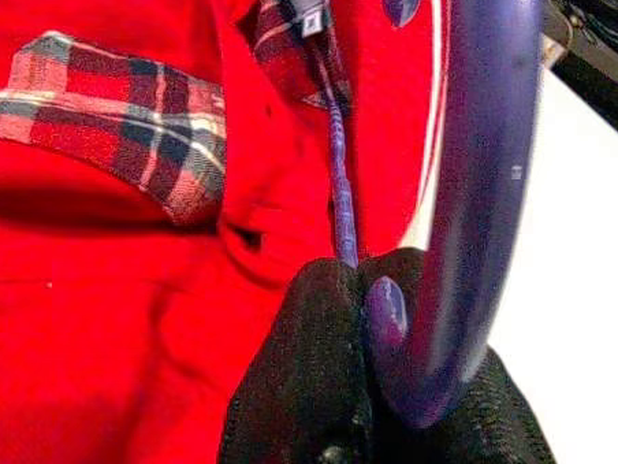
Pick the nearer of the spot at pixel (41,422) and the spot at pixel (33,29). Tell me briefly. Should be the spot at pixel (41,422).
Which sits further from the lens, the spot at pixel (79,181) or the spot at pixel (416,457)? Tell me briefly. That would be the spot at pixel (79,181).
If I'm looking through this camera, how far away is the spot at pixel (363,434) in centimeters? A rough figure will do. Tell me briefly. Estimated at 6 cm.
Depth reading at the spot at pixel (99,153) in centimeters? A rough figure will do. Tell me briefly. Depth: 17 cm.
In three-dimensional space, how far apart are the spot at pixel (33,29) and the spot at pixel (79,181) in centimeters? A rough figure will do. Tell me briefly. It comes to 7 cm.
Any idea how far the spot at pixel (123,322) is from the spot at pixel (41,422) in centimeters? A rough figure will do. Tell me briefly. The distance is about 4 cm.
